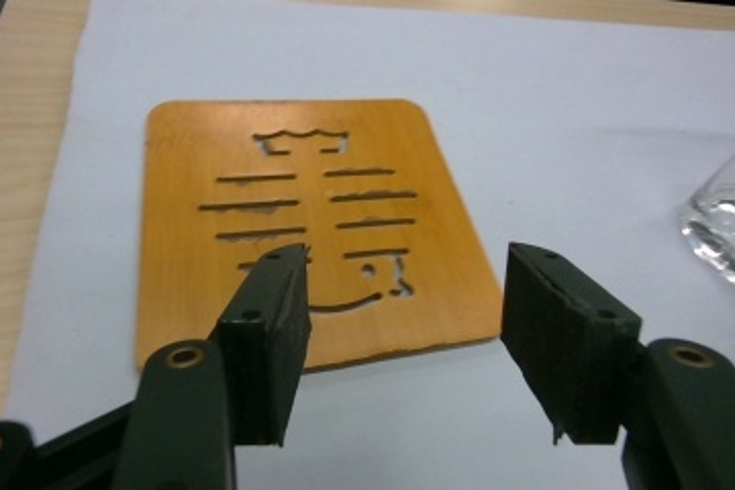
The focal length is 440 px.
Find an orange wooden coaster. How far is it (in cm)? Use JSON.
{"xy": [274, 174], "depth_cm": 20.4}
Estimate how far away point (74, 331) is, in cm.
15.0
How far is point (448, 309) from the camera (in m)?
0.178
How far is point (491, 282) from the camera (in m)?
0.189
